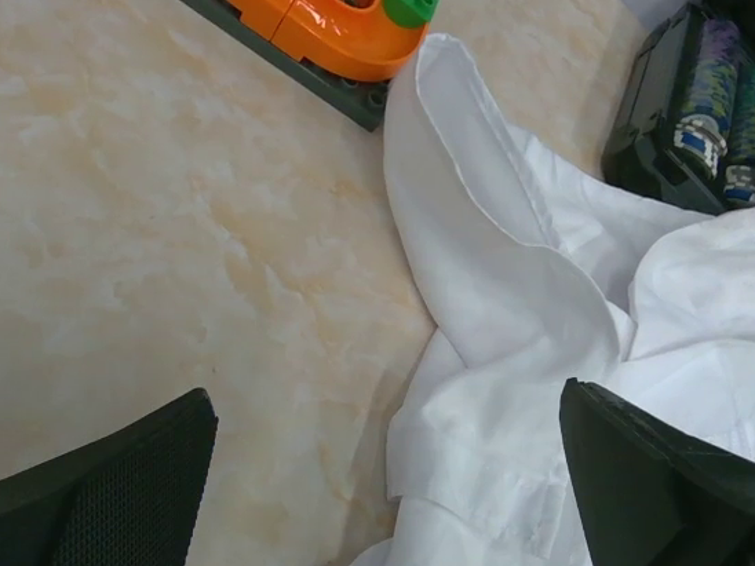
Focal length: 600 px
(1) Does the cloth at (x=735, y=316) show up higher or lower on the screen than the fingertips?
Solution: The cloth at (x=735, y=316) is higher in the 2D image.
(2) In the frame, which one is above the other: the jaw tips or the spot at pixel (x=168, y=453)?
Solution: In the frame, the jaw tips are above the spot at pixel (x=168, y=453).
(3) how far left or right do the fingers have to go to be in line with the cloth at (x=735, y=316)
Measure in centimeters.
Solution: Measured left/right from the fingertips, the cloth sits 20.5 centimeters to the right.
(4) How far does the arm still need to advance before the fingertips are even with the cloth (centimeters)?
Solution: Ignoring sideways offset, the cloth is ahead of the fingertips along the gripper's axis by 15.1 centimeters.
